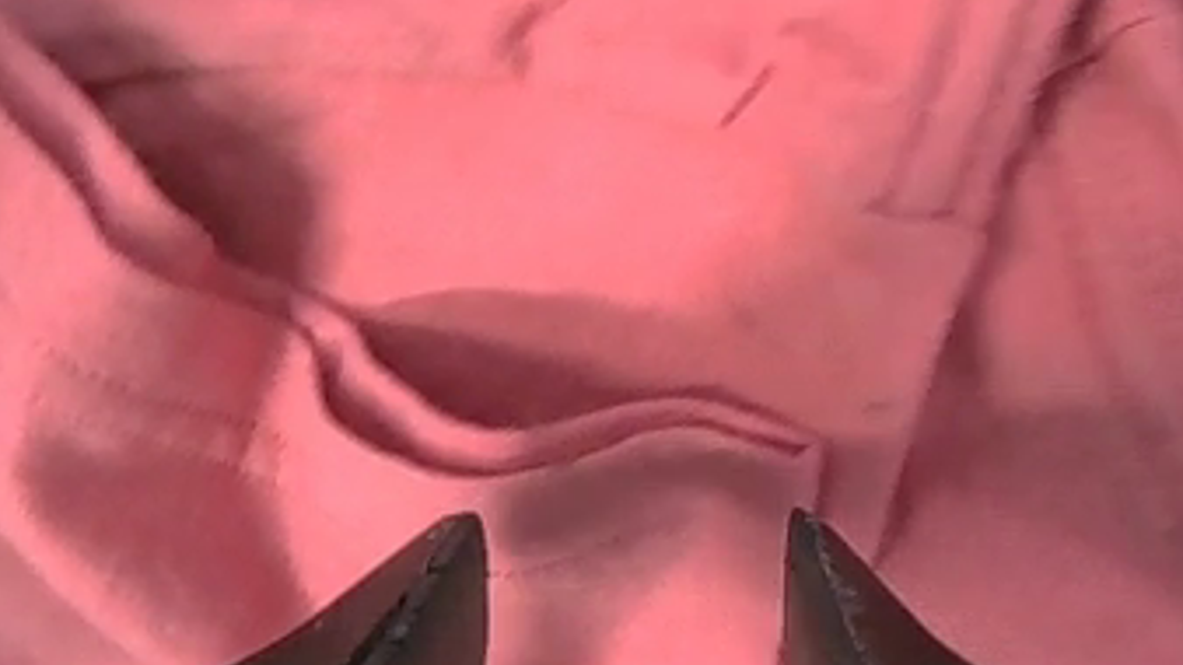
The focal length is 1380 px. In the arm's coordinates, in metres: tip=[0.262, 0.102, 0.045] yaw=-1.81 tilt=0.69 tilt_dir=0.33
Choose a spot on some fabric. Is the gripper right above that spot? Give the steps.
Fabric: at (617, 54)
Where the gripper would land: (685, 503)
Offset right in the picture: about -0.011 m
Offset up in the picture: about 0.051 m
Picture right, in the arm's axes = (cos(yaw), sin(yaw)) = (cos(-1.81), sin(-1.81)) = (-0.237, -0.972)
Picture up, in the arm's axes = (-sin(yaw), cos(yaw)) = (0.972, -0.237)
Move = offset right * picture right + offset up * picture up = -0.011 * (-0.237, -0.972) + 0.051 * (0.972, -0.237) = (0.052, -0.001) m
Goal = tip + move = (0.262, 0.102) + (0.052, -0.001) = (0.314, 0.101) m
Length of the move = sqrt(0.052^2 + (-0.001)^2) = 0.052 m
Lined up (within 0.02 m)? 0.052 >= 0.02, so no
